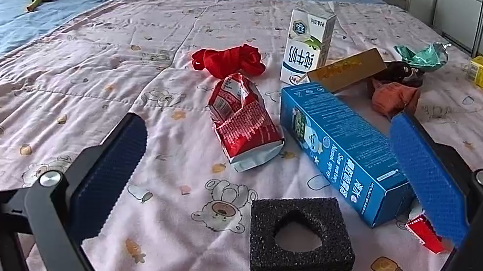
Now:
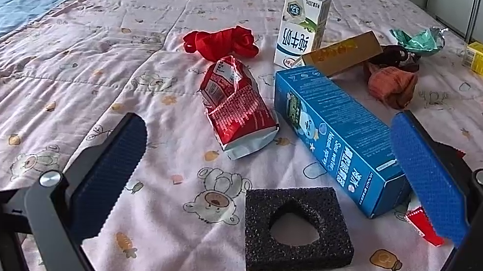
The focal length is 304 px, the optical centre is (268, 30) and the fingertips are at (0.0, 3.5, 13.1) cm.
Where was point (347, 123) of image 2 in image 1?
[350, 136]
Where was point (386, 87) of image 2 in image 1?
[389, 102]
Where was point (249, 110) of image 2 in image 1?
[256, 124]
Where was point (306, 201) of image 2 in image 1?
[310, 210]
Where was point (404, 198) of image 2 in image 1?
[405, 208]
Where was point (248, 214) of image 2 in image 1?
[254, 222]
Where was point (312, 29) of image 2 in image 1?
[317, 46]
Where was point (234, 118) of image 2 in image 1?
[241, 132]
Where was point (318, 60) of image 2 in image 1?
[323, 76]
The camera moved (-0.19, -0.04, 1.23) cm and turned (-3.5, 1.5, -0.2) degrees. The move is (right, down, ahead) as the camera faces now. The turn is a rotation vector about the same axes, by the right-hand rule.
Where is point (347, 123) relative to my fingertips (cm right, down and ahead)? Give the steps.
In image 1: (350, 136)
Lens distortion: small
Without the rotation = (350, 136) rotated by (3.5, -1.5, 0.2) degrees = (340, 115)
Shift in y = 115 - 123 = -8 px, too small to triangulate
Estimated depth ≈ 23.6 cm
Right of the camera ≈ 6.5 cm
Down from the camera ≈ 7.6 cm
Offset = (right, down, depth) - fingertips = (6.5, 7.6, 23.6) - (0.0, 3.5, 13.1) = (6.5, 4.1, 10.5) cm
Would the fingertips close on that exact spot? no
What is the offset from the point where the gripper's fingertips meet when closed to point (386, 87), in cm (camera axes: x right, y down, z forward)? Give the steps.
In image 1: (389, 102)
Lens distortion: too large to triangulate
Estimated depth ≈ 33.5 cm
Right of the camera ≈ 13.9 cm
Down from the camera ≈ 6.7 cm
Offset = (right, down, depth) - fingertips = (13.9, 6.7, 33.5) - (0.0, 3.5, 13.1) = (13.9, 3.2, 20.4) cm
Would the fingertips close on that exact spot? no
